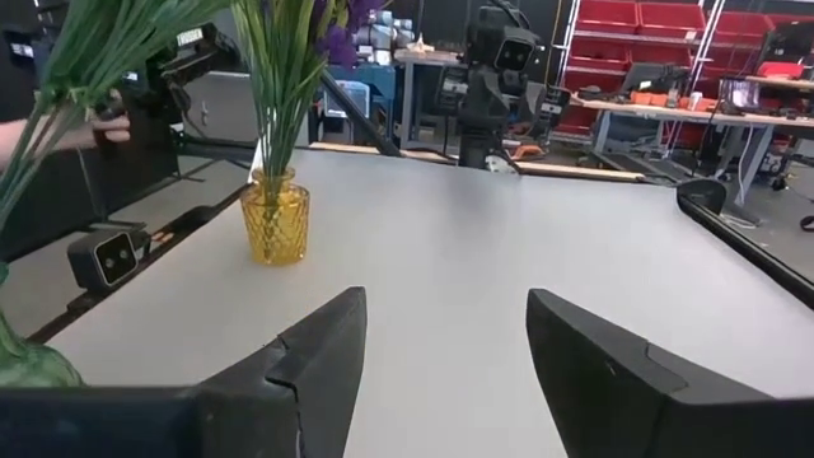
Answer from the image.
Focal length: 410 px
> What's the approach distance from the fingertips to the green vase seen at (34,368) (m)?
about 0.07 m
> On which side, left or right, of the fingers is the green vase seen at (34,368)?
left
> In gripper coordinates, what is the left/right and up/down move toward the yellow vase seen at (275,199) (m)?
left 0.15 m; down 0.07 m
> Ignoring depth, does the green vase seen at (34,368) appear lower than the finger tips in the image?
yes
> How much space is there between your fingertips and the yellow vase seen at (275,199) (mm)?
about 362 mm
